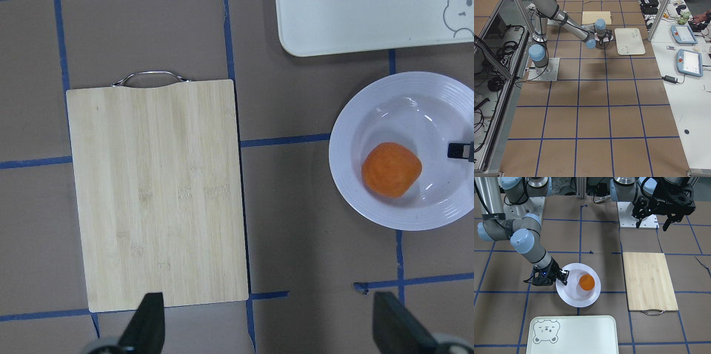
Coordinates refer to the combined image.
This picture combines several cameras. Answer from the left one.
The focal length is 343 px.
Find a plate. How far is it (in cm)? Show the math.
Pixel: (345, 173)
Opposite edges: (401, 73), (401, 229)
Span in the image = 229 − 73 = 156 px
Real span ≈ 23.3 cm
Distance = focal length × real span / span in the image = 343 × 23.3 / 156 = 51.2 cm
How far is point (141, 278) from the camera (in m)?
0.519
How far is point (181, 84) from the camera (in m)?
0.499
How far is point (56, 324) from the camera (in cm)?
52.9
